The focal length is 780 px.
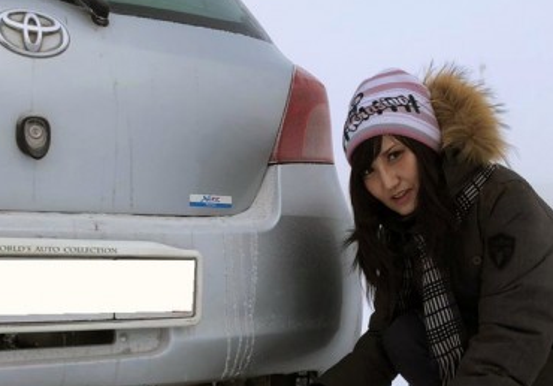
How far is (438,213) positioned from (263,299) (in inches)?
15.1

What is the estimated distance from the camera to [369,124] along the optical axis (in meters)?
1.57

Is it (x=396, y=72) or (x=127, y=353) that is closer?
(x=127, y=353)

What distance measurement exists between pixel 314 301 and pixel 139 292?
1.38 feet

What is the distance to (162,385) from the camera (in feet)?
4.64

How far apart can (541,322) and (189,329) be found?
643mm

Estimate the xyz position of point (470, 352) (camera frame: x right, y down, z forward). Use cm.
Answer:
(35, 29, 138)

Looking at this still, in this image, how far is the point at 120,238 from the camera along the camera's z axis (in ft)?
4.51

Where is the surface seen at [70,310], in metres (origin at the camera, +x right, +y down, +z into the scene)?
(-0.34, 0.20, 1.30)

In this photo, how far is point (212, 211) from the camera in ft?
4.96

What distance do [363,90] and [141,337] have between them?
681mm

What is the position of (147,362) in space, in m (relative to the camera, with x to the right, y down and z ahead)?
(-0.23, 0.30, 1.39)

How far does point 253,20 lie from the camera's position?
1.84 metres

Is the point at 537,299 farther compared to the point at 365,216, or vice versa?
the point at 365,216

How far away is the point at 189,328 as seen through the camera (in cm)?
142

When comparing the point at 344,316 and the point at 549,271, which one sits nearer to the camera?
the point at 549,271

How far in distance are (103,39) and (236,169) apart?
347 millimetres

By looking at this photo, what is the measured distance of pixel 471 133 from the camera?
4.97ft

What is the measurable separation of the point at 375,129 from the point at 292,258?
309mm

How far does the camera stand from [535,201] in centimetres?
149

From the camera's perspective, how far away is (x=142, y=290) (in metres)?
1.36
